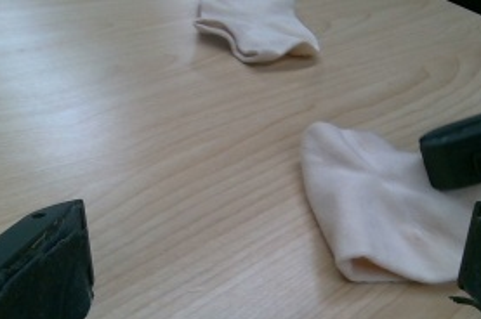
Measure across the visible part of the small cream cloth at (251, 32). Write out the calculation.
Real size ≈ 8.7 cm
Edge pixels: (200, 32), (309, 32)
Size in pixels = 309 - 200 = 109 px
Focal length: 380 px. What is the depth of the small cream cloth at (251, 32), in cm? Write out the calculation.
Depth = focal length * real size / size in pixels = 380 * 8.7 / 109 = 30.3 cm
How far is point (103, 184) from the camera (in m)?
0.177
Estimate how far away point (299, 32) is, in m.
0.297
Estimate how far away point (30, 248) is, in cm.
6.8
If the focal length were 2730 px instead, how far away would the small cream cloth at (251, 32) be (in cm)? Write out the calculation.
Depth = focal length * real size / size in pixels = 2730 * 8.7 / 109 = 217.9 cm
